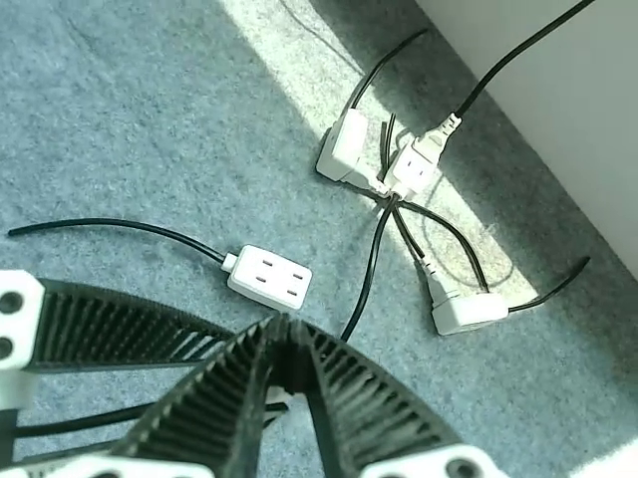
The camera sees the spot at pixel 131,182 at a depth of 0.266 m.
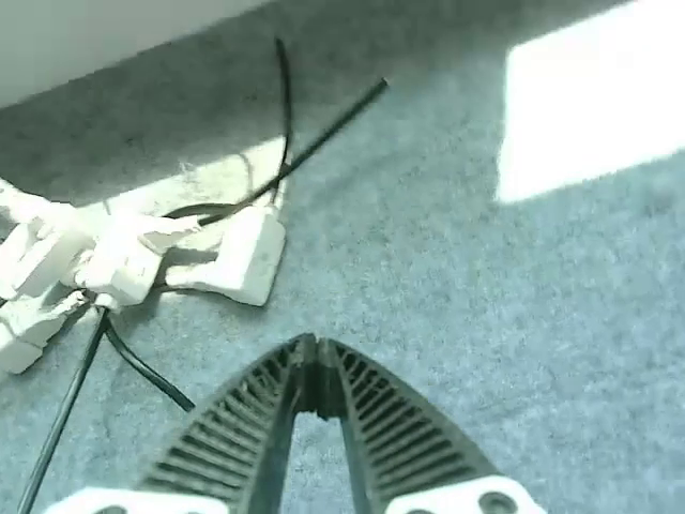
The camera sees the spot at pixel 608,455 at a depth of 0.225 m.
